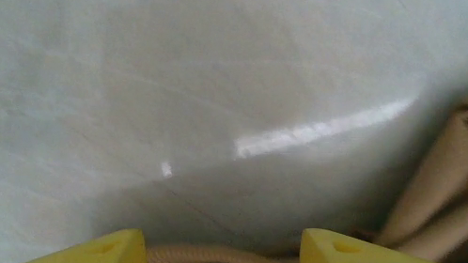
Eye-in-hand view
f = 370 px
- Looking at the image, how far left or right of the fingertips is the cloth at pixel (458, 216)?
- 0.073 m right
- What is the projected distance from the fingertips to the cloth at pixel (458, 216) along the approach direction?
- 0.019 m
